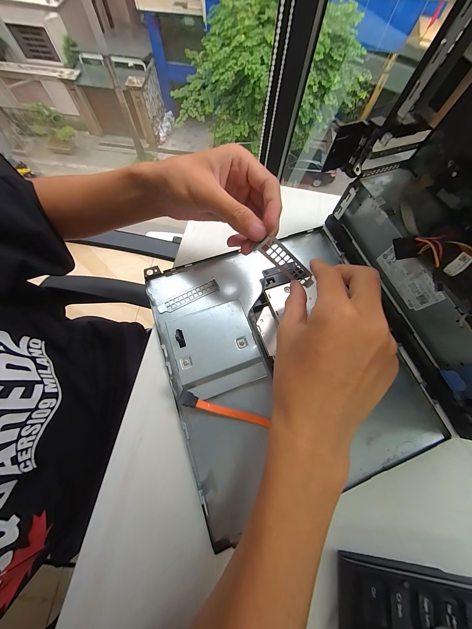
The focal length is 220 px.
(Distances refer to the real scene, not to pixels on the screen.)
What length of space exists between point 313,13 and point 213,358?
57.1 cm

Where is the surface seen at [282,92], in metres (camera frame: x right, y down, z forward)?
(0.100, -0.475, 0.458)

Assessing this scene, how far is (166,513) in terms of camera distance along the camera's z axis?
20.9 centimetres

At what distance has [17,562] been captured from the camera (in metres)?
0.196

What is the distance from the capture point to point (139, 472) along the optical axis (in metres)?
0.217

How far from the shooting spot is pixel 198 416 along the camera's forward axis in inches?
9.32

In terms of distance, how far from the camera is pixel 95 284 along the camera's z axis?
469 mm

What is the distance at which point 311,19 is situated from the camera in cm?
35.6

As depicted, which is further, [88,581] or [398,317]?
[398,317]

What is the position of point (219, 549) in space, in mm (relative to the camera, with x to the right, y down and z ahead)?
(-15, 211, 197)

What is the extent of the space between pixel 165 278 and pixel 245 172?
0.164 metres

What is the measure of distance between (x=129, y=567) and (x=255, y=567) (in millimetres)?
146

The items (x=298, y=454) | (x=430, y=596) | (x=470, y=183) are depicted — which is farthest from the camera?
(x=470, y=183)

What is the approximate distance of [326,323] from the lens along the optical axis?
138mm

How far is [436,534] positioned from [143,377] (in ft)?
1.082

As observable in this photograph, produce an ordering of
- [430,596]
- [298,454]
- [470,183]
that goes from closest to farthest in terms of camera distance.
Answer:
[298,454] → [430,596] → [470,183]

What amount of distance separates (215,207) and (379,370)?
0.182m

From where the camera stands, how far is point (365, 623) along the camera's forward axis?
17.3cm

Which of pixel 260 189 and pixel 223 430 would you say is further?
pixel 223 430

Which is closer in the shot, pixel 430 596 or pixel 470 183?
pixel 430 596

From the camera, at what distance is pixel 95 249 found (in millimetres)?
1177

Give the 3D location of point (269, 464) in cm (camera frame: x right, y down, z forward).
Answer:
(2.2, 9.9, 14.3)

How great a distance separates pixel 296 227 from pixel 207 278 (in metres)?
0.154
